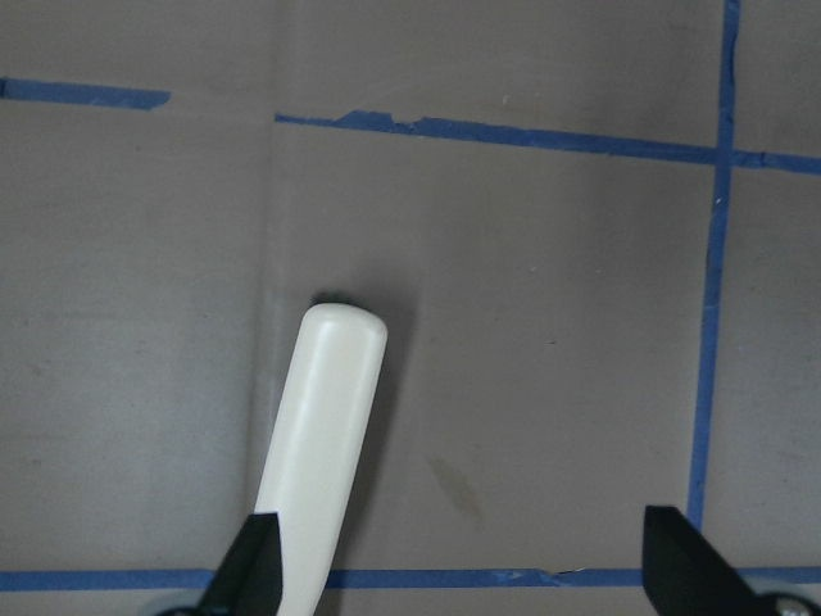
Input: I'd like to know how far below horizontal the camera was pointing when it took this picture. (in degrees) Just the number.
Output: 83
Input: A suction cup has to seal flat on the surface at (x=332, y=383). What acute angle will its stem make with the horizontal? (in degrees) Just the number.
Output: 81
